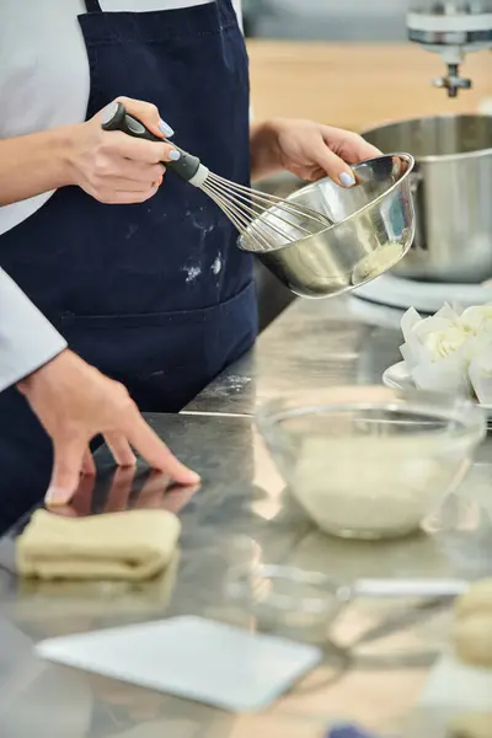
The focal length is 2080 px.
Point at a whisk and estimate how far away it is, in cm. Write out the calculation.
Pixel: (230, 196)
Edges: (105, 115), (304, 238)
Span in pixels = √((304 - 105)² + (238 - 115)²) = 234 px
Real span ≈ 25.1 cm
Distance = focal length × real span / span in pixels = 2080 × 25.1 / 234 = 223.1 cm
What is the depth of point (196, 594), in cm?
169.7
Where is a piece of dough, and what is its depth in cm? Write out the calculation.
Pixel: (97, 545)
Edges: (16, 551), (177, 539)
Span in pixels = √((177 - 16)² + (551 - 539)²) = 161 px
Real span ≈ 13.4 cm
Distance = focal length × real span / span in pixels = 2080 × 13.4 / 161 = 173.1 cm
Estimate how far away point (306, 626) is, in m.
1.640
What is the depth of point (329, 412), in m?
1.887
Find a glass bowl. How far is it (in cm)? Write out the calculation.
Pixel: (370, 455)
Edges: (272, 455), (474, 450)
Span in pixels = √((474 - 272)² + (455 - 450)²) = 202 px
Real span ≈ 17.0 cm
Distance = focal length × real span / span in pixels = 2080 × 17.0 / 202 = 175.0 cm
